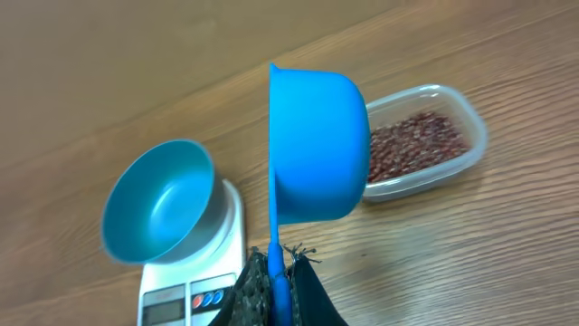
Toward the small blue scoop @ (318, 116): must the bowl @ (164, 214) shift left or right in the frame?
Right

Does the bowl @ (164, 214) measure wider than 4 inches?
Yes

left or right: which way does the scale @ (185, 285) go to reach the small blue scoop @ (318, 116)?
Right

